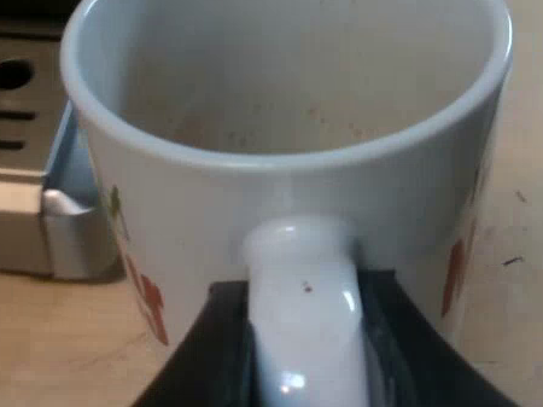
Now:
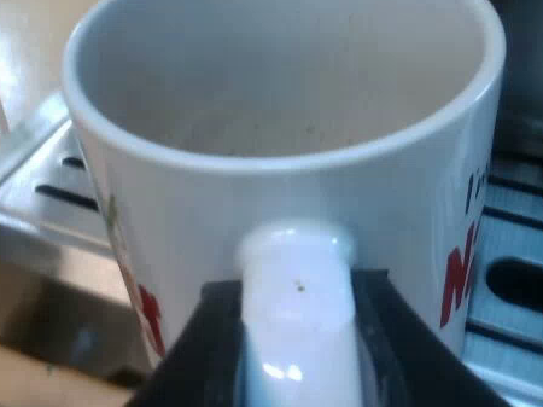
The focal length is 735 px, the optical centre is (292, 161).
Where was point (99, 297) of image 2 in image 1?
out of view
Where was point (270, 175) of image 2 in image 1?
moved
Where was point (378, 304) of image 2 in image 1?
on the gripper
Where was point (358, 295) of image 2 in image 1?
on the gripper
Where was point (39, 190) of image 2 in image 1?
out of view
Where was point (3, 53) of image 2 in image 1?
out of view
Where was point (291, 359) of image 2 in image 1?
moved
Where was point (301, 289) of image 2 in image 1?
moved
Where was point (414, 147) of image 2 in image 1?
moved
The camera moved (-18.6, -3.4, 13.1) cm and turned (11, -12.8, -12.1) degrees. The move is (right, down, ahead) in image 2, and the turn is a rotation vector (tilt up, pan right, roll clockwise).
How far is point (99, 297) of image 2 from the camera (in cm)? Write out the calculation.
In image 1: out of view, so can't triangulate
Depth ≈ 23.0 cm
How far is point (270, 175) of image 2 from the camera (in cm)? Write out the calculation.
In image 1: it moved, so can't triangulate
Depth ≈ 10.7 cm
